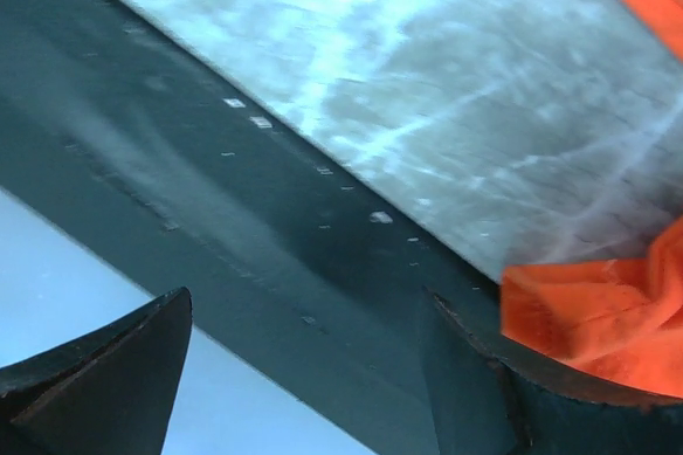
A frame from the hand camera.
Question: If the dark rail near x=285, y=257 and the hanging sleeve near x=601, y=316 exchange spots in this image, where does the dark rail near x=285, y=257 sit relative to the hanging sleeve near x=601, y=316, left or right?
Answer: Right

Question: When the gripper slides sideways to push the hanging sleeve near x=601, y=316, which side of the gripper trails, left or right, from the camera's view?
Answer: Left

